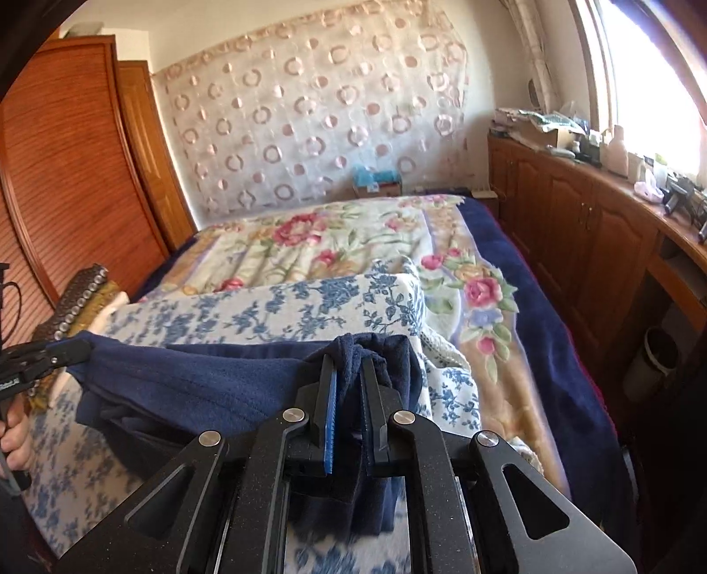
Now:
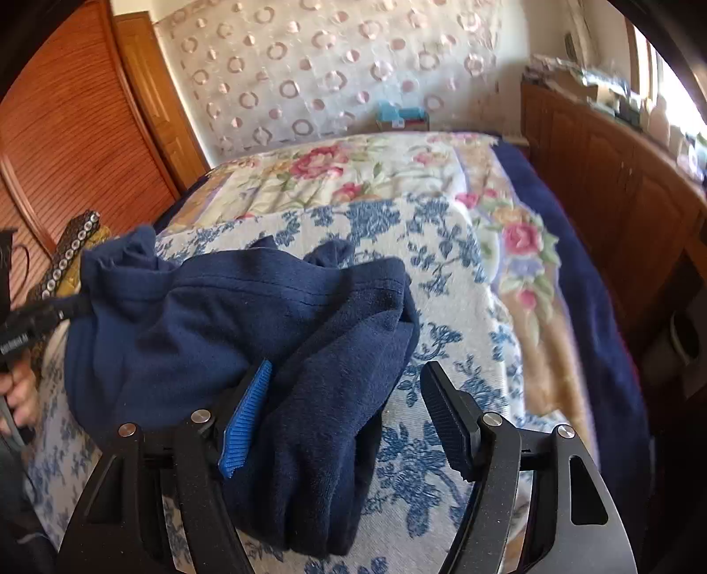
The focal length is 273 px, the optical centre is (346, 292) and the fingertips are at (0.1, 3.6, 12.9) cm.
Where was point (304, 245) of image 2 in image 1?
[288, 312]
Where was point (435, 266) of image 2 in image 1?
[381, 326]
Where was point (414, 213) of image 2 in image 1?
[369, 286]
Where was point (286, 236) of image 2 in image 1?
[274, 305]
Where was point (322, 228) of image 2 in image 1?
[301, 300]
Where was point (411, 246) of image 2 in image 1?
[365, 312]
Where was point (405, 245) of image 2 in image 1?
[361, 312]
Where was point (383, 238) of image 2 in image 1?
[346, 307]
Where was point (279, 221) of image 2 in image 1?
[267, 293]
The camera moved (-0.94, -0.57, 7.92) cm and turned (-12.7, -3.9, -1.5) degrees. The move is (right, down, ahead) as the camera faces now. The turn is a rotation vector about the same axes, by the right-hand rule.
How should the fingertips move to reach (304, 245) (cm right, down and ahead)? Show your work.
In image 1: (288, 312)
Lens distortion: small
Corrected for the turn = (288, 312) rotated by (12.7, 3.9, 1.5) degrees = (307, 250)
Parallax in y = 250 - 245 = 5 px, too small to triangulate
Depth ≈ 22.5 cm
Right of the camera ≈ -3.6 cm
Down from the camera ≈ -4.0 cm
Offset = (right, down, depth) - fingertips = (-3.6, -4.0, 22.5) - (0.1, 3.6, 12.9) = (-3.7, -7.6, 9.6) cm
Is that point where the fingertips would close? no
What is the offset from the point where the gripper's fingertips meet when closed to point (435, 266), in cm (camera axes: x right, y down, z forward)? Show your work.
In image 1: (381, 326)
Lens distortion: too large to triangulate
Depth ≈ 17.6 cm
Right of the camera ≈ 6.0 cm
Down from the camera ≈ -1.8 cm
Offset = (right, down, depth) - fingertips = (6.0, -1.8, 17.6) - (0.1, 3.6, 12.9) = (5.9, -5.4, 4.7) cm
Is that point where the fingertips would close? no
